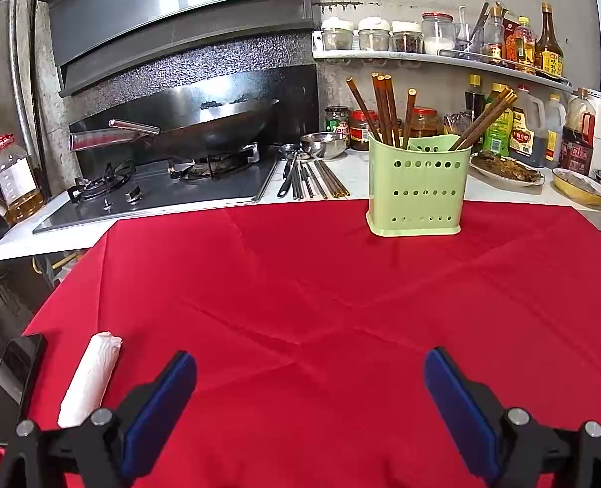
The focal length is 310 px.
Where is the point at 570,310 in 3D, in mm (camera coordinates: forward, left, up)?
(258, -329, -71)

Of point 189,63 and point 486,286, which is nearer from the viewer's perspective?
point 486,286

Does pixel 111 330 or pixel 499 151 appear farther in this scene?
pixel 499 151

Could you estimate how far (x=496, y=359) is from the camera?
0.755 feet

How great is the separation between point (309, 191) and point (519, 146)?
71.9 centimetres

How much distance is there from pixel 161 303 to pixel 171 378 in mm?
287

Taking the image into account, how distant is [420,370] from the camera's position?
236 millimetres

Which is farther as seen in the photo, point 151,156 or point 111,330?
point 151,156

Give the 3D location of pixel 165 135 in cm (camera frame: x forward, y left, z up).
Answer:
(56.4, 27.7, 22.9)

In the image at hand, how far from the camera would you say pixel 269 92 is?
2.750 ft

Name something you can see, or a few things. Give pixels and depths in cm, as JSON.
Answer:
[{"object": "red tablecloth", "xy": [310, 310], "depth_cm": 31.5}, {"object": "counter", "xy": [359, 175], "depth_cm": 66.8}, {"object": "green holder", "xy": [415, 190], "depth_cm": 39.2}]

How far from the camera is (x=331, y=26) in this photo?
2.094ft

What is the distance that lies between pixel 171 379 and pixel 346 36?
0.84 m

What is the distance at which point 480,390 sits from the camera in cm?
7.3

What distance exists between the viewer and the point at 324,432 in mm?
199

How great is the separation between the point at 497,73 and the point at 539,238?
636 millimetres

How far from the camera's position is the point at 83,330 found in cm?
30.7

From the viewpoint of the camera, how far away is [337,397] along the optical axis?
22.4 centimetres
